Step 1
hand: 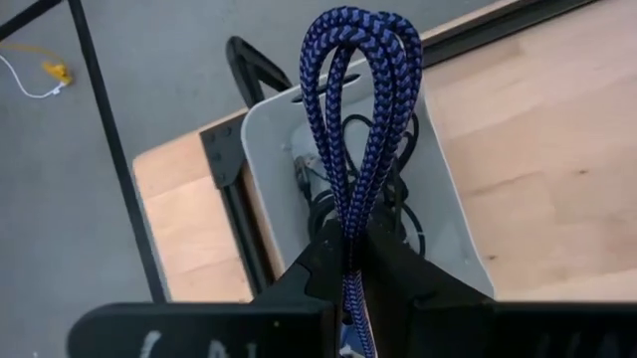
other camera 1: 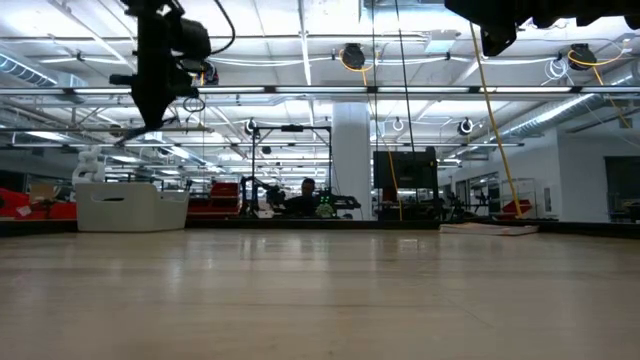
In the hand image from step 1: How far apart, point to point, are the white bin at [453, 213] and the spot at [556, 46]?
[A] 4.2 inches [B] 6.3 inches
B
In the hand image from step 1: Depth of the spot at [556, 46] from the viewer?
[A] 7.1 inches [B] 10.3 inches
B
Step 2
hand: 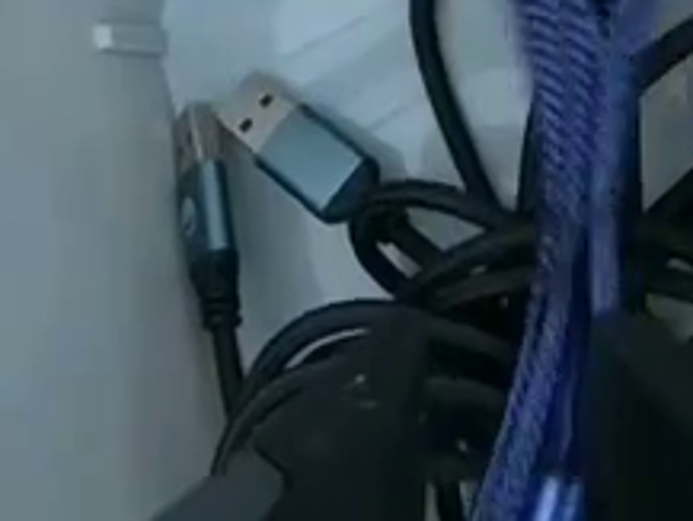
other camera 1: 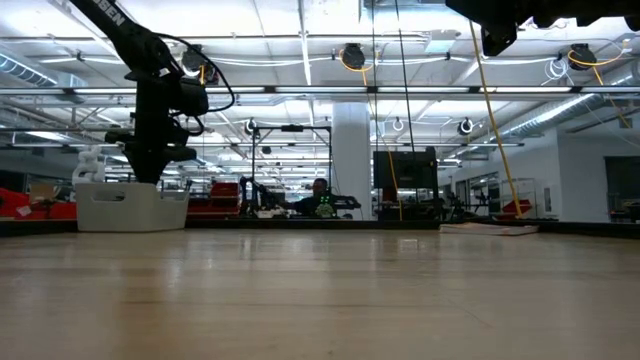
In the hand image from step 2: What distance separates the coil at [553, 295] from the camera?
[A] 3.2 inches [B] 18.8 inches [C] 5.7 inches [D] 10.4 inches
C
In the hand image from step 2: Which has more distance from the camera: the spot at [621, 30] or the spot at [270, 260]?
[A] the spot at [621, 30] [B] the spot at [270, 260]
B
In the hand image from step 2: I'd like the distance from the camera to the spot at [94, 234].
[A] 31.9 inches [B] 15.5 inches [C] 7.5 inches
C
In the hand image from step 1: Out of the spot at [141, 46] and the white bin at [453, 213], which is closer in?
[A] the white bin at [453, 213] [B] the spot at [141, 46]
A
